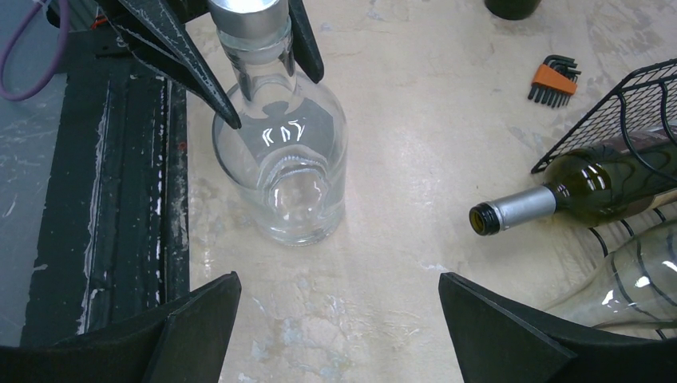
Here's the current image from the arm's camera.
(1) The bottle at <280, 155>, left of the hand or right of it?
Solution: left
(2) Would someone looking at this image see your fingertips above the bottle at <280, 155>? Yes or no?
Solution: no
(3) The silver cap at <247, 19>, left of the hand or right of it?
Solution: left
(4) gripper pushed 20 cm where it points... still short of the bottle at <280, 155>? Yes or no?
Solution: no
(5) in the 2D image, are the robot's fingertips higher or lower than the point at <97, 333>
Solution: higher
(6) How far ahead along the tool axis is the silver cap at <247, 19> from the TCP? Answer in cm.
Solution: 6.3 cm
